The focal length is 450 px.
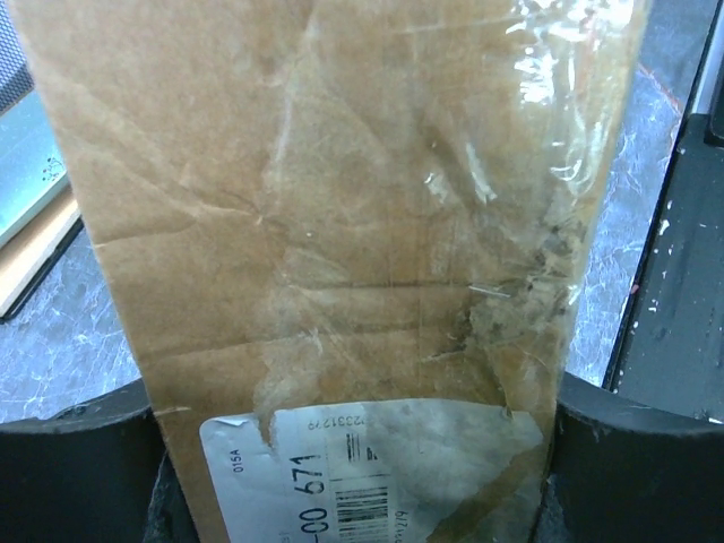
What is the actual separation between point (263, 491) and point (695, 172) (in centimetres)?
34.6

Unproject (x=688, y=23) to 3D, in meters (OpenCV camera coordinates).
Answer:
(0.256, -0.200, 0.352)

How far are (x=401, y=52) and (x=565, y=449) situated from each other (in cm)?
6.9

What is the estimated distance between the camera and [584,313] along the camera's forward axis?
28.3 centimetres

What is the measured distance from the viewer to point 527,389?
7.5 cm

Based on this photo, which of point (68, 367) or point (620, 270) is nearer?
point (620, 270)

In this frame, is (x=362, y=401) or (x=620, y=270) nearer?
(x=362, y=401)

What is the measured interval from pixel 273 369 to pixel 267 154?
0.035 meters

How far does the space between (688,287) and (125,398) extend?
0.312 metres

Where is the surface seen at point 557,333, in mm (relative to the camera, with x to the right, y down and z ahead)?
(31, 10, 72)

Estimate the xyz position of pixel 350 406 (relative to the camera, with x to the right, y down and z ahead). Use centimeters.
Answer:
(-0.3, 2.3, 7.6)

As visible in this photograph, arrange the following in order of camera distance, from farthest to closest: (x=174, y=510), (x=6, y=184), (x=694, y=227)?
(x=6, y=184)
(x=694, y=227)
(x=174, y=510)

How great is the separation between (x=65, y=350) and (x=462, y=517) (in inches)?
15.10

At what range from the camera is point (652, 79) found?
13.36 inches

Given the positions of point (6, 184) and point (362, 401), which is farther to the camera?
point (6, 184)

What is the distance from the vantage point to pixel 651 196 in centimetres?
30.3

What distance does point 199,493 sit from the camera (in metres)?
0.083

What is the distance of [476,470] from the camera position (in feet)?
0.266

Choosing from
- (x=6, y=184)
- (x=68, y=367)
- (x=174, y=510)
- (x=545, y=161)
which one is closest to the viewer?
(x=545, y=161)

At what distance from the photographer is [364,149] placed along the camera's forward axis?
62 mm

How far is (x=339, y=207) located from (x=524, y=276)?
0.030 meters

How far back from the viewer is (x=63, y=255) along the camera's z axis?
15.81 inches

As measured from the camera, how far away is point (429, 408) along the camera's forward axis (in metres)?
0.077
